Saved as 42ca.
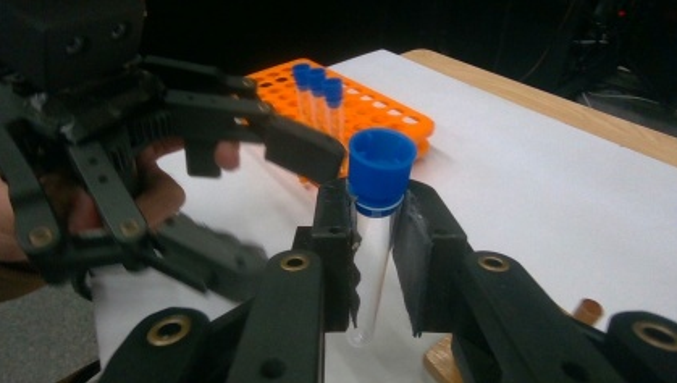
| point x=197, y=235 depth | 11.7 centimetres |
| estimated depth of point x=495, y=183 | 33.9 centimetres |
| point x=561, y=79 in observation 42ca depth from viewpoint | 148.9 centimetres |
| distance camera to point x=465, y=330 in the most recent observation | 7.2 centimetres |
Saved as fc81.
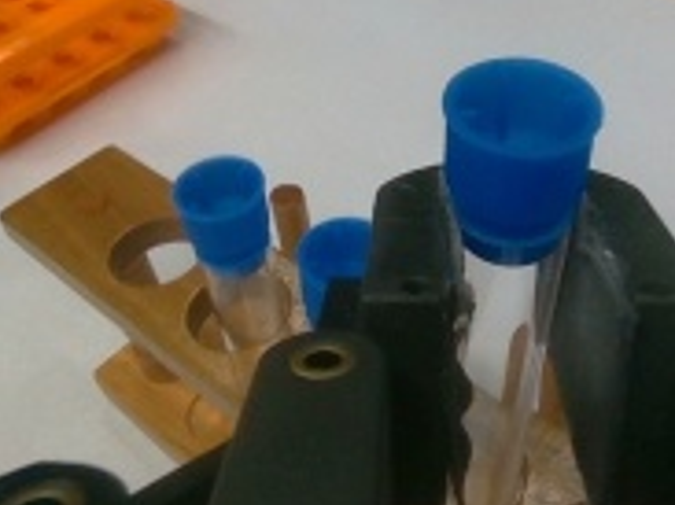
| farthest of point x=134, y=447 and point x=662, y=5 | point x=662, y=5 |
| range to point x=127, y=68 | 41.1 centimetres |
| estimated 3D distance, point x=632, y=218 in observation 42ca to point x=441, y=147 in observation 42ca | 17.9 centimetres |
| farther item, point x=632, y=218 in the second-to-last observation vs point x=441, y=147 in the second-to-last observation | point x=441, y=147 in the second-to-last observation |
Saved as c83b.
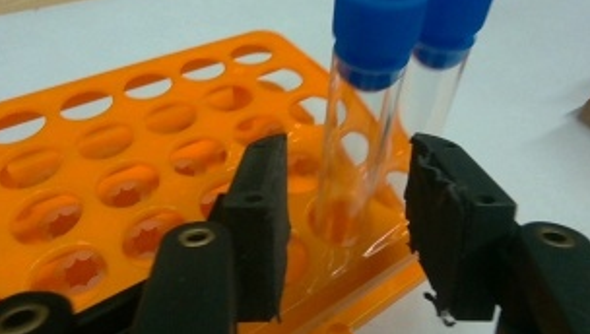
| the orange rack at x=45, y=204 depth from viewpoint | 12.3 centimetres |
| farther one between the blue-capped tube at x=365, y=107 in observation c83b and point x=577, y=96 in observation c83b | point x=577, y=96 in observation c83b |
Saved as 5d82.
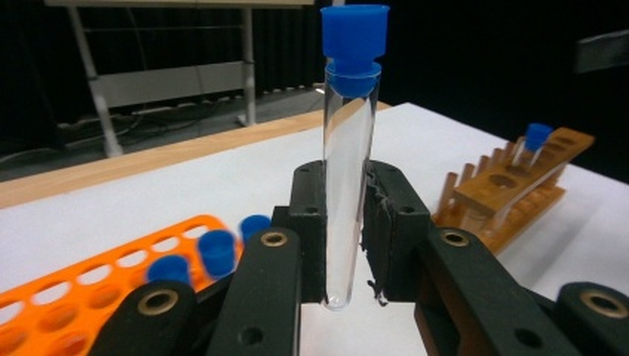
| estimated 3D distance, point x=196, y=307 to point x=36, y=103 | 167.4 centimetres |
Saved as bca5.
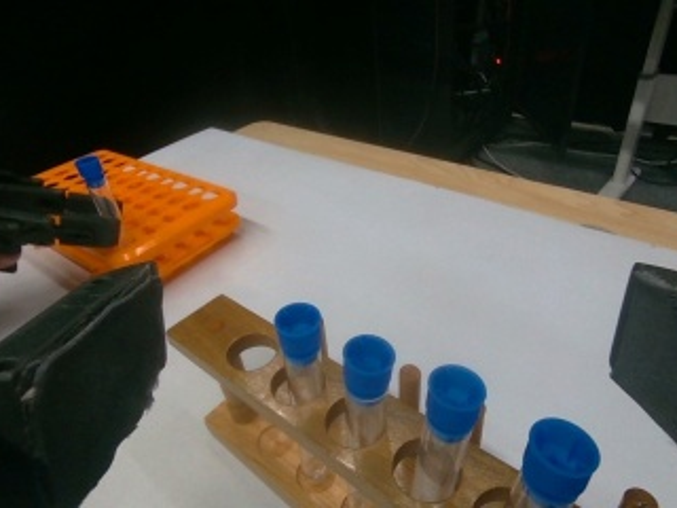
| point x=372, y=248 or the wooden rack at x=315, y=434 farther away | point x=372, y=248 |
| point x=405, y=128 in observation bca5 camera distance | 163.9 centimetres |
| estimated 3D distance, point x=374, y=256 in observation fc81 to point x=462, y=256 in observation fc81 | 1.0 centimetres |
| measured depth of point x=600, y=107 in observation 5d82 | 78.5 centimetres |
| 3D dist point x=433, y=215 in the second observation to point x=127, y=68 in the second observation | 35.5 centimetres |
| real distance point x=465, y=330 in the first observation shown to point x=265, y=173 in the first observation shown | 32.4 centimetres |
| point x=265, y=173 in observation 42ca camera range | 37.5 centimetres |
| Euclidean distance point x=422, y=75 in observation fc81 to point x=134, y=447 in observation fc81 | 21.0 centimetres |
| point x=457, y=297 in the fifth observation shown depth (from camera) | 34.4 centimetres |
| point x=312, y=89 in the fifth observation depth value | 171.2 centimetres |
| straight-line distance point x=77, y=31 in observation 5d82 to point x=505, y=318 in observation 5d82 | 167.3 centimetres |
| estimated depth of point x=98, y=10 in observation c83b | 29.5 centimetres |
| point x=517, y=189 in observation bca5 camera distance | 50.0 centimetres |
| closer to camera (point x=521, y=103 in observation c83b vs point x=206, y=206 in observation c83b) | point x=206, y=206 in observation c83b |
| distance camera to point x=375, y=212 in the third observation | 11.9 centimetres |
